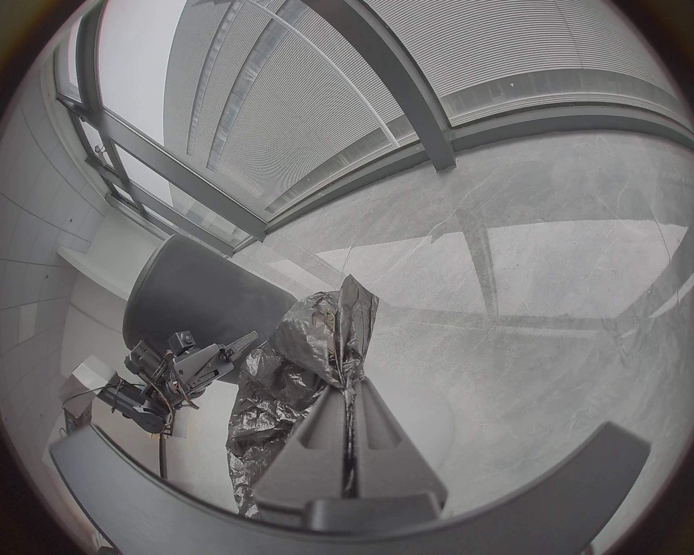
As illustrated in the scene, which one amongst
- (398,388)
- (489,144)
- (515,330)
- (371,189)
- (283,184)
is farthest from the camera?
(283,184)

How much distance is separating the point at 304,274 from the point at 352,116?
63.1 centimetres

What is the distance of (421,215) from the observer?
46.2cm

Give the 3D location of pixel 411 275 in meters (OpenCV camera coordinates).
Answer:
(0.144, -0.005, 0.403)

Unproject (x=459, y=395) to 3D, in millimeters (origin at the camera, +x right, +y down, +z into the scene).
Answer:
(178, 183, 235)

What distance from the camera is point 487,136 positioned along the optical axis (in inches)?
14.72

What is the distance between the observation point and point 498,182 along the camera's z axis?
331 mm

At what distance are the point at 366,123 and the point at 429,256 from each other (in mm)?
541

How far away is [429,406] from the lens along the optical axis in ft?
0.839

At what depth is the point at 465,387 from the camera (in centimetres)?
23.5

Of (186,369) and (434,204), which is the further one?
(434,204)

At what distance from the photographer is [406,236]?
0.468 meters

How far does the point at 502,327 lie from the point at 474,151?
0.506 meters

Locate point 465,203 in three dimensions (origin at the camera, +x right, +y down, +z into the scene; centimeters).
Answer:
(28.1, -17.6, 37.8)

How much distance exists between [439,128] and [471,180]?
6.32 inches

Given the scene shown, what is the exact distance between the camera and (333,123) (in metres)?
0.581

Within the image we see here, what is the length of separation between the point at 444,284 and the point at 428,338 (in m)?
0.108

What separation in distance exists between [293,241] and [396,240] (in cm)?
68.3

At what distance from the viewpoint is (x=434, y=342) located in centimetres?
30.5

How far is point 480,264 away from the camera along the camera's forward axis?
30.3cm

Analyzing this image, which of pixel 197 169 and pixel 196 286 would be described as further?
pixel 197 169

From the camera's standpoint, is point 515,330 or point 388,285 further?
point 388,285

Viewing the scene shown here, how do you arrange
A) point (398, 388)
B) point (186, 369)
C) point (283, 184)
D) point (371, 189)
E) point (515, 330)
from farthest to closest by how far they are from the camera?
point (283, 184) → point (371, 189) → point (398, 388) → point (515, 330) → point (186, 369)
